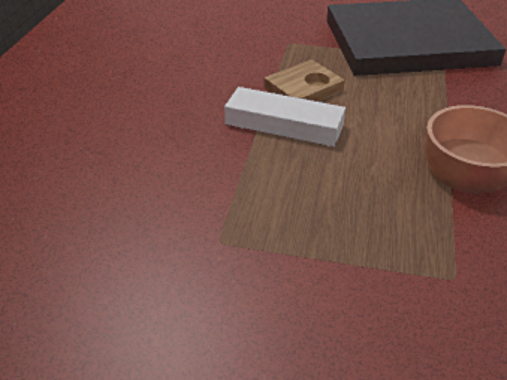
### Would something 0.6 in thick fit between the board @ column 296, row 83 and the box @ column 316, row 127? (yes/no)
No

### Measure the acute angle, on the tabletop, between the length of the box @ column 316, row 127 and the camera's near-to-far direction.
About 71 deg

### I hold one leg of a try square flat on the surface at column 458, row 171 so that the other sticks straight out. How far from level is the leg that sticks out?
About 7 deg

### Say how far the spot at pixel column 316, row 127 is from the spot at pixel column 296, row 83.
About 4.1 in

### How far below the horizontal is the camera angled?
About 42 deg

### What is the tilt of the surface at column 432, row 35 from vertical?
About 90 deg

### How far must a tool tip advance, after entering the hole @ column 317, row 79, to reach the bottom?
About 0.5 in

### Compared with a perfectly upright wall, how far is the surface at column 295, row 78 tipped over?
About 90 deg

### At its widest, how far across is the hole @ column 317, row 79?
About 1.3 in

